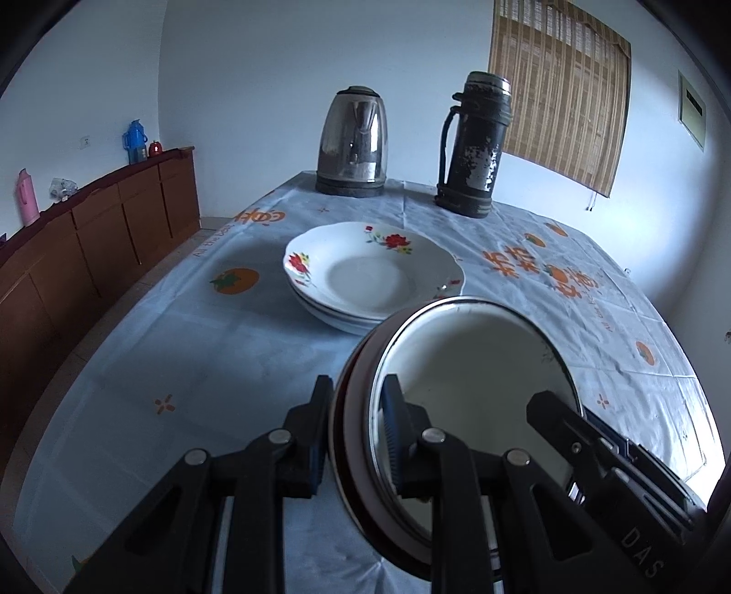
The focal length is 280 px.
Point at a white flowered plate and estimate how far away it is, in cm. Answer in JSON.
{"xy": [369, 271], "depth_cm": 30.1}
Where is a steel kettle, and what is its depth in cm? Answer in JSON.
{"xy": [354, 141], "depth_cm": 49.6}
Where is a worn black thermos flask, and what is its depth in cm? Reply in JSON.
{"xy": [485, 114], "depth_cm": 40.6}
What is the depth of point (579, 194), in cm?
144.3
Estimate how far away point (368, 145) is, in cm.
51.0
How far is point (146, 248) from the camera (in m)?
1.58
